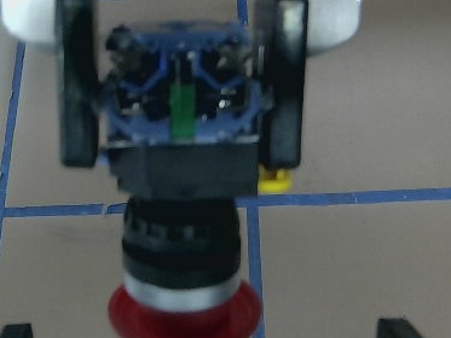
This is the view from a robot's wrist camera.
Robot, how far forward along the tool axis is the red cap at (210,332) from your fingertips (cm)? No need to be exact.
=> About 7 cm, forward only.
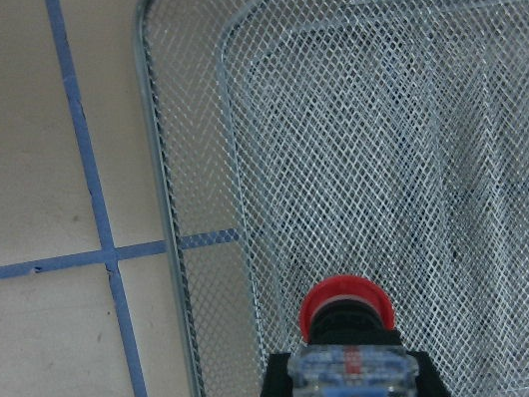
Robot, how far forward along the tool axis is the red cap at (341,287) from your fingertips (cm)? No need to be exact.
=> About 4 cm, forward only.
